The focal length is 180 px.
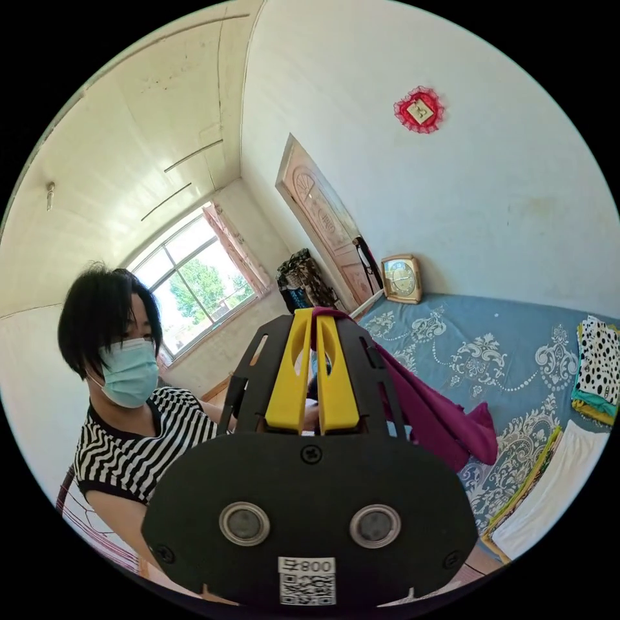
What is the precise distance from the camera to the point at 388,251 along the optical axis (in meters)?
1.413

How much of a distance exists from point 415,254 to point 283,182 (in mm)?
2204

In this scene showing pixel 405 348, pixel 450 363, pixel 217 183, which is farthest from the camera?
pixel 217 183

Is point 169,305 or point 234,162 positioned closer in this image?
point 234,162

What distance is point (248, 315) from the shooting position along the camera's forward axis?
11.780 ft

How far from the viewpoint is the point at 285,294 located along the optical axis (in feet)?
10.550

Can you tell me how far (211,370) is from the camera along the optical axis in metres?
3.485

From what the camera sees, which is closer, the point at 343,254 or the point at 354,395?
the point at 354,395

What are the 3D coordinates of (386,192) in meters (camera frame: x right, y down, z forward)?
(0.547, -0.860, 1.026)

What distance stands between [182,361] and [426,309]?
4.291 m

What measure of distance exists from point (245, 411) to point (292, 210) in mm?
2871

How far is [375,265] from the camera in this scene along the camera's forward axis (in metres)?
1.715

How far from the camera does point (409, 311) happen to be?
48.93 inches

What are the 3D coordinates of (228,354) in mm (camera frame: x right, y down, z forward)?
(-1659, 803, 3557)

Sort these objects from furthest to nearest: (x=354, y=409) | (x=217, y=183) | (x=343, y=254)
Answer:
(x=217, y=183) → (x=343, y=254) → (x=354, y=409)

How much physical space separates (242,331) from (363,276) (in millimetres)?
2614

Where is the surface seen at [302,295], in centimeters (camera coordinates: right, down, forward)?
(-8.8, -34.0, 299.4)

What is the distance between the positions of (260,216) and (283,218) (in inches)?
34.93

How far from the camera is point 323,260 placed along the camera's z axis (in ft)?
8.665

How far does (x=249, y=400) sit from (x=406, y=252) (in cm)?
151.3

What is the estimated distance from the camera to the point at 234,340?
3566 mm

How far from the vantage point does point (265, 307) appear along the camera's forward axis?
12.021ft

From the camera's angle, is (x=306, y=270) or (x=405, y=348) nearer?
(x=405, y=348)
